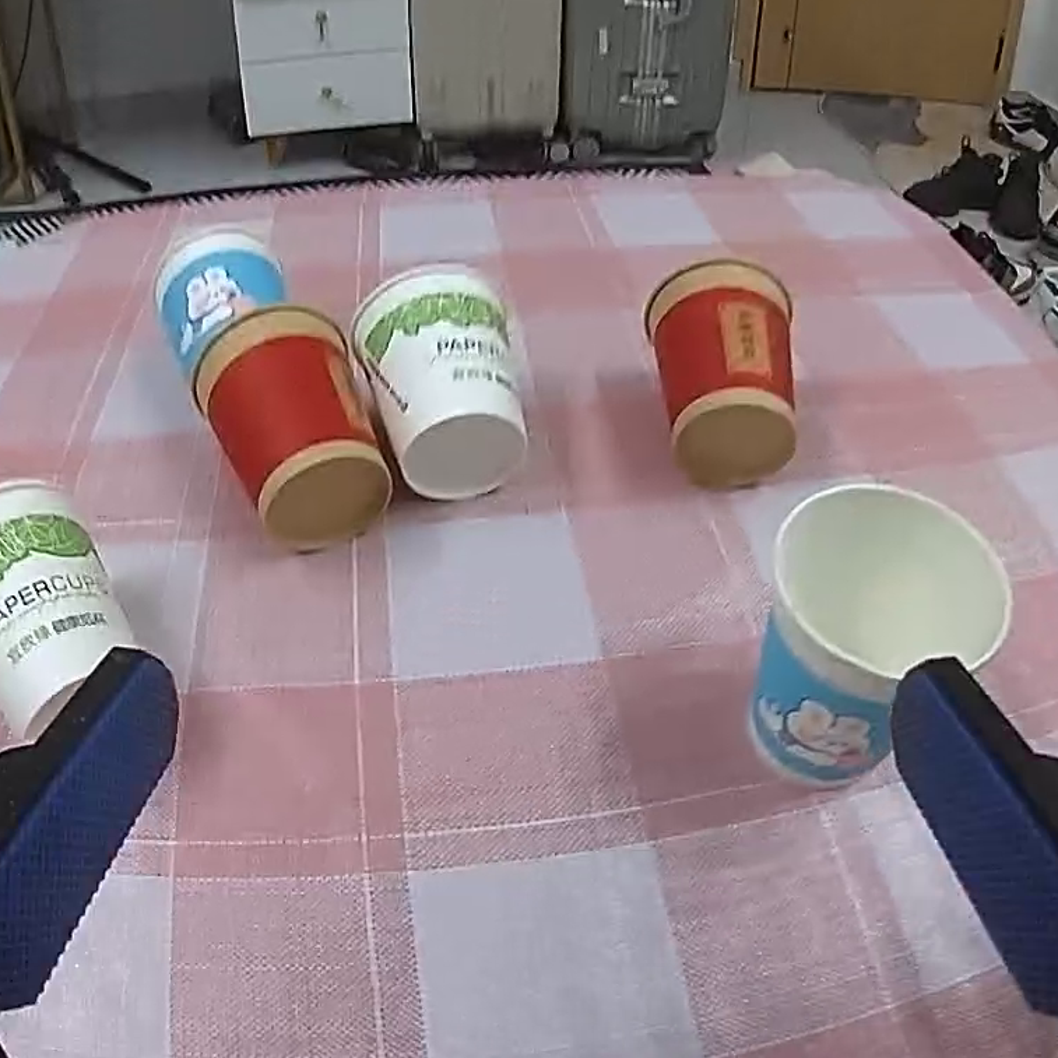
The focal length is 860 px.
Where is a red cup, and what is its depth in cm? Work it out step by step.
Location: (721, 316)
Endpoints: (708, 262), (754, 481)
Apparent span = √((754 - 708)² + (481 - 262)²) = 224 px
Actual span ≈ 10.1 cm
Distance from the camera = focal length × actual span / apparent span = 860 × 10.1 / 224 = 38.8 cm
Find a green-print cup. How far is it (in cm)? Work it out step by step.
Location: (433, 330)
Endpoints: (410, 271), (488, 491)
Apparent span = √((488 - 410)² + (491 - 271)²) = 233 px
Actual span ≈ 10.3 cm
Distance from the camera = focal length × actual span / apparent span = 860 × 10.3 / 233 = 38.0 cm
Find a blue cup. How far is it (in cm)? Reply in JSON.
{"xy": [885, 582], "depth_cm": 25.3}
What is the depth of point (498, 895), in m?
0.232
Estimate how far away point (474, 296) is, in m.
0.375
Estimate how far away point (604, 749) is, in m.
0.274
